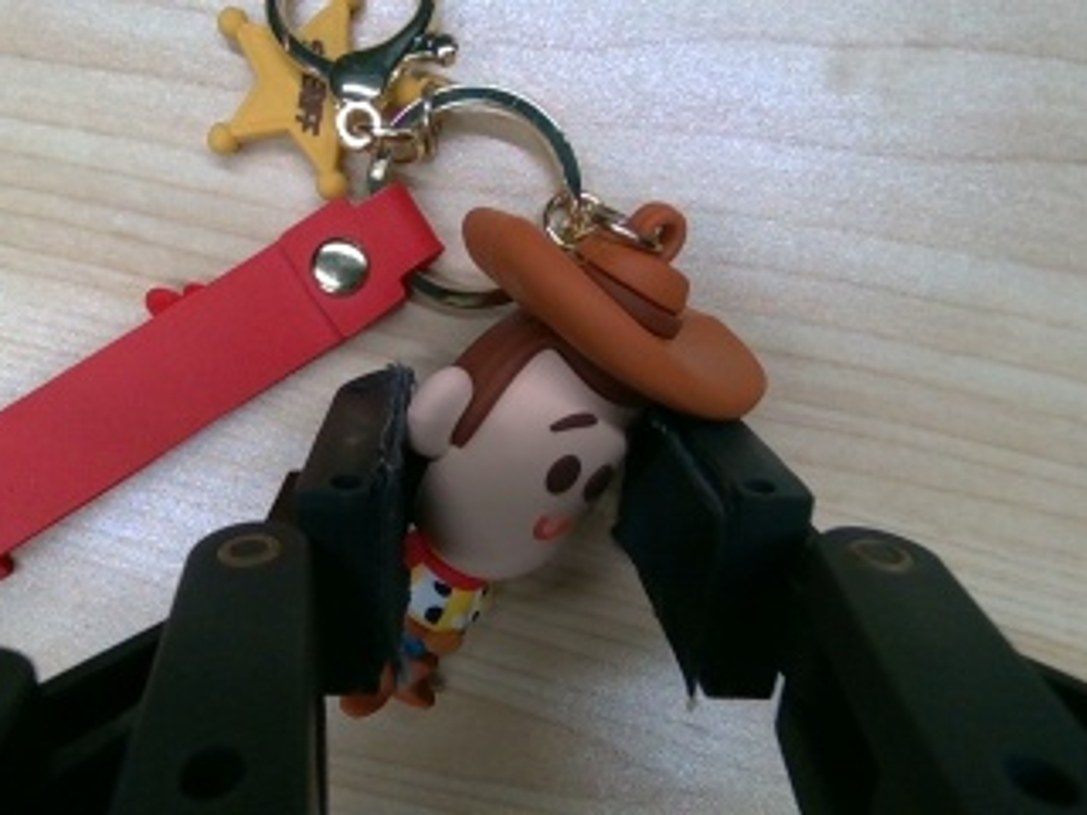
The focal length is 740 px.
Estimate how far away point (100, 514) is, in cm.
11.0
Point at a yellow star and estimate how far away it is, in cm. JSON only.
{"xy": [290, 106], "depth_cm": 10.2}
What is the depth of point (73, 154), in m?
0.105
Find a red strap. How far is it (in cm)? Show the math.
Pixel: (79, 432)
Edges: (60, 378), (121, 476)
Size in pixels = sqrt((121 - 60)^2 + (476 - 378)^2) = 115 px
Physical size ≈ 1.6 cm
Depth = focal length * physical size / size in pixels = 740 * 1.6 / 115 = 10.3 cm
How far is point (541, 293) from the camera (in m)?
0.076
